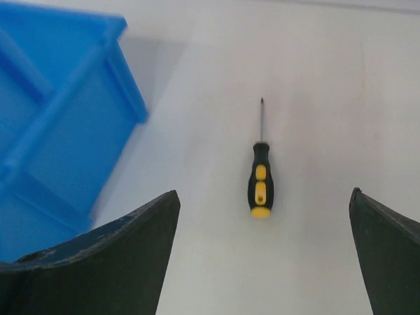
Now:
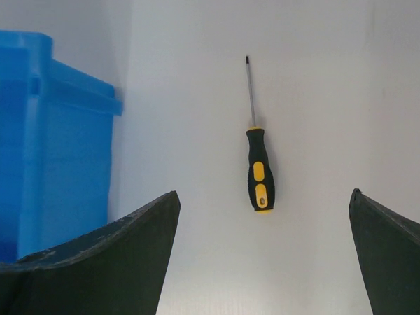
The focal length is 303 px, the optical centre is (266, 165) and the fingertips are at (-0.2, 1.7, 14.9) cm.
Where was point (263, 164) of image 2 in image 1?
[265, 168]
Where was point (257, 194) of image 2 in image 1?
[256, 191]
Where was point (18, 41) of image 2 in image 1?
[102, 20]
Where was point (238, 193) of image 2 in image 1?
[237, 197]
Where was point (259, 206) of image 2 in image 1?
[257, 202]
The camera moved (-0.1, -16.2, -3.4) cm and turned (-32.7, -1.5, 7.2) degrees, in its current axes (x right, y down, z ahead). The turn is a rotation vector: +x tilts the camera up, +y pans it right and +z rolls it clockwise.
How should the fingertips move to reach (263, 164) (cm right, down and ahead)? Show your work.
Same point in image 1: (265, 168)
Lens distortion: small
Without the rotation = (265, 168) rotated by (32.7, 1.5, -7.2) degrees = (262, -25)
Disparity in y = -25 - 164 = -189 px
Pixels from centre = -25 - 165 = -190 px
Depth = (focal length * move down - pixels from centre * move ahead) / disparity = (303 * (-16.2) - (-190) * (-3.4)) / (-189) = (-4908.6 - 646) / (-189) = -5554.6 / (-189) = 29.4 cm
Right of the camera = (x - centre x) * depth / focal length = (263 - 266) * 29.4 / 303 = -0.3 cm
Down from the camera = (y - centre y) * depth / focal length = (164 - 165) * 29.4 / 303 = -0.1 cm
Offset = (right, down, depth) - fingertips = (-0.3, -0.1, 29.4) - (-0.2, 1.7, 14.9) = (-0.1, -1.8, 14.5) cm
Is that point where the fingertips would close? no
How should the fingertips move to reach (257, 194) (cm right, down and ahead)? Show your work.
Same point in image 1: (256, 191)
Lens distortion: small
Without the rotation = (256, 191) rotated by (32.7, 1.5, -7.2) degrees = (255, 7)
Disparity in y = 7 - 194 = -187 px
Pixels from centre = 7 - 165 = -158 px
Depth = (focal length * move down - pixels from centre * move ahead) / disparity = (303 * (-16.2) - (-158) * (-3.4)) / (-187) = (-4908.6 - 537.2) / (-187) = -5445.8 / (-187) = 29.1 cm
Right of the camera = (x - centre x) * depth / focal length = (257 - 266) * 29.1 / 303 = -0.9 cm
Down from the camera = (y - centre y) * depth / focal length = (194 - 165) * 29.1 / 303 = 2.8 cm
Offset = (right, down, depth) - fingertips = (-0.9, 2.8, 29.1) - (-0.2, 1.7, 14.9) = (-0.7, 1.1, 14.2) cm
Is that point where the fingertips would close? no
